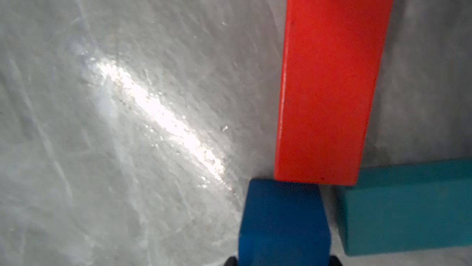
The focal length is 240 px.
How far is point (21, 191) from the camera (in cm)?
10.5
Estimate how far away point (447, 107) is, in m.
0.094
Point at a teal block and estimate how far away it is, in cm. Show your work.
Pixel: (410, 207)
Edge pixels: (420, 164), (427, 248)
Size in the image = sqrt((427 - 420)**2 + (248 - 164)**2) = 84 px
True size ~ 3.2 cm
Depth = focal length * true size / size in the image = 240 * 3.2 / 84 = 9.1 cm
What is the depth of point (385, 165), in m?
0.102
